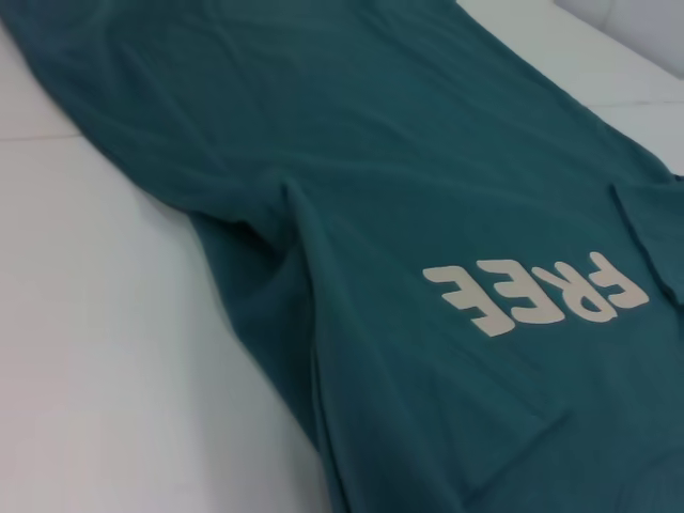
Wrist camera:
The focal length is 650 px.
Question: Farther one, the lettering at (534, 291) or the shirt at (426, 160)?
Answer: The shirt.

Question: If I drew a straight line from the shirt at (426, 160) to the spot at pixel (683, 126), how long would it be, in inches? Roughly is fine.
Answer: 15 inches.

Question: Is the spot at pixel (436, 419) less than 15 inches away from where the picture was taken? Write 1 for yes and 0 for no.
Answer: 1

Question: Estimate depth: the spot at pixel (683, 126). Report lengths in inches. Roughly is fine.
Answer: 27 inches.

